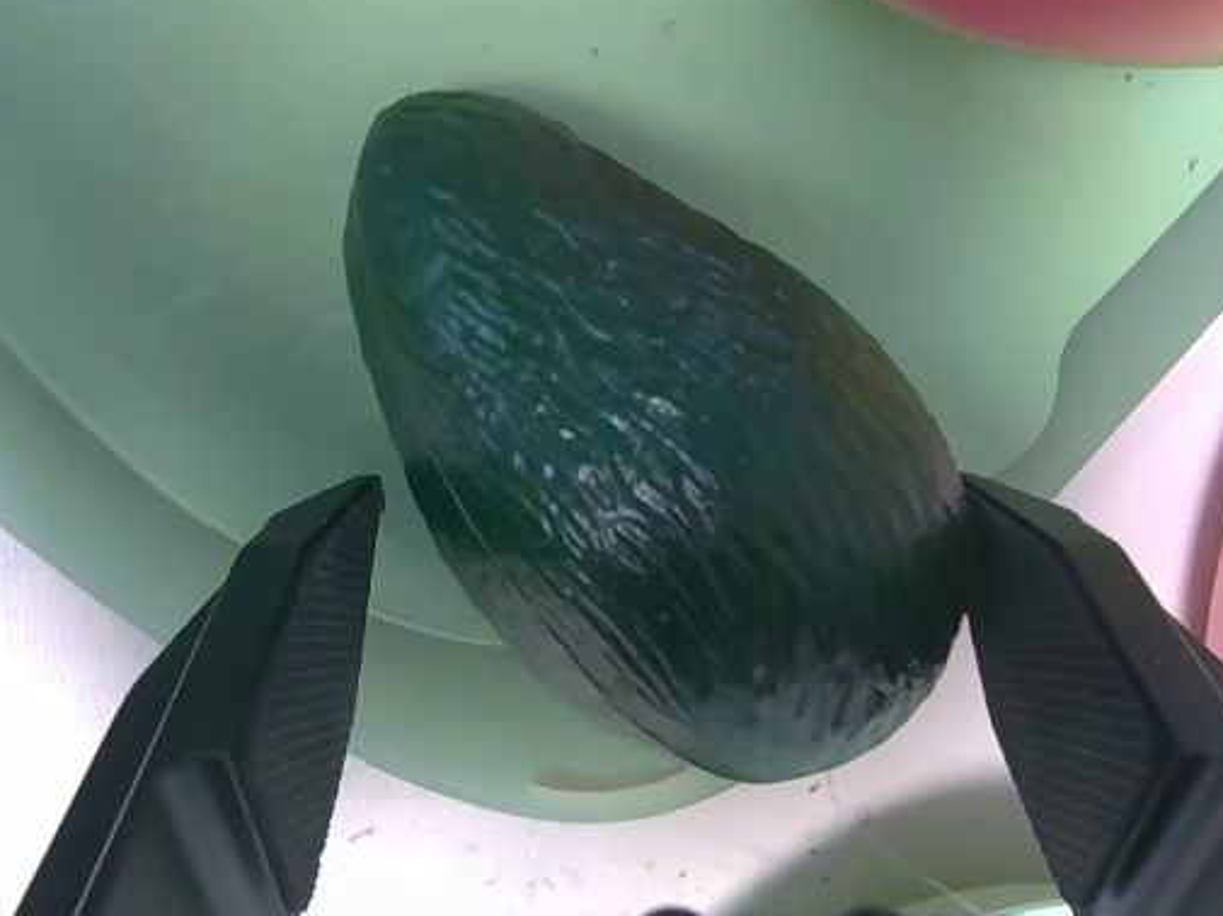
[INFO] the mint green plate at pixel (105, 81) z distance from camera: 0.120 m.
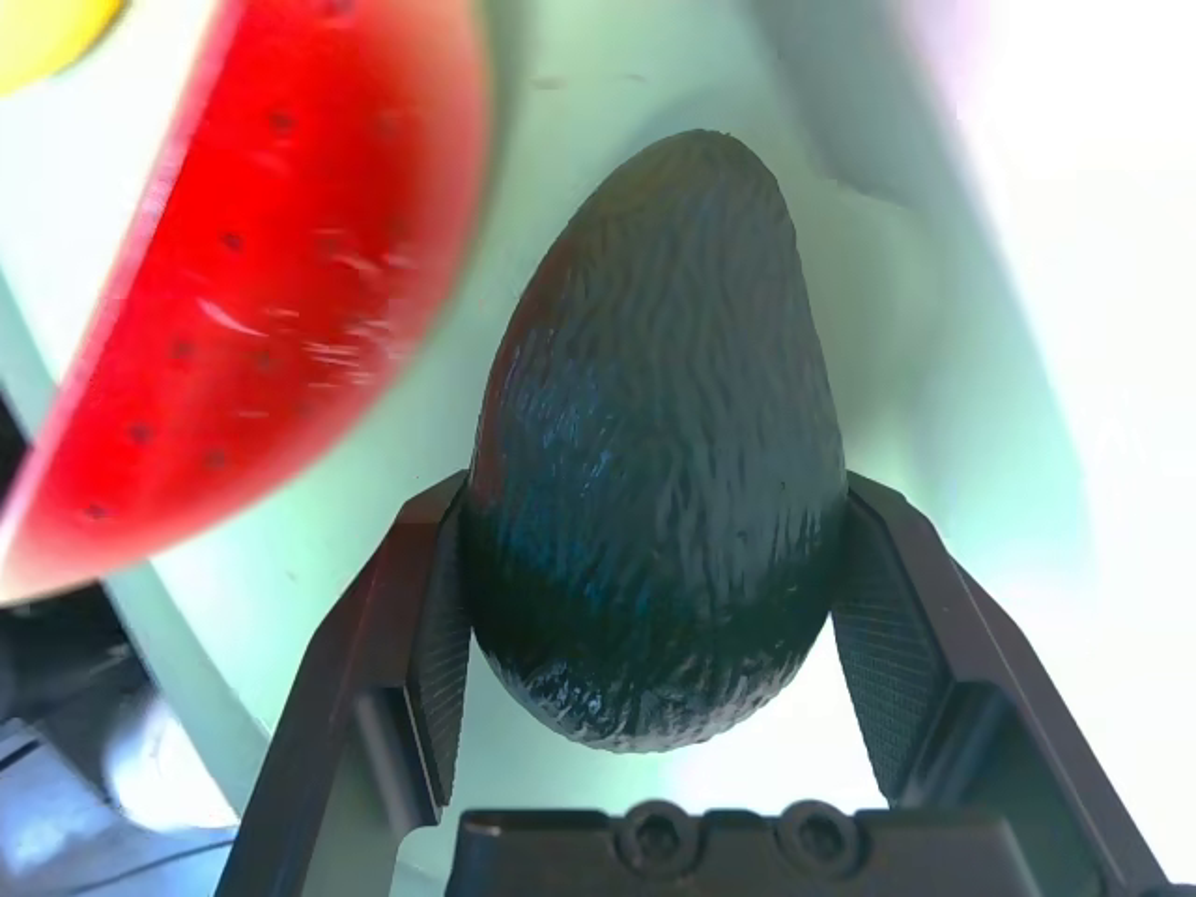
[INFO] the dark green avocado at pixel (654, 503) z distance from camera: 0.086 m.
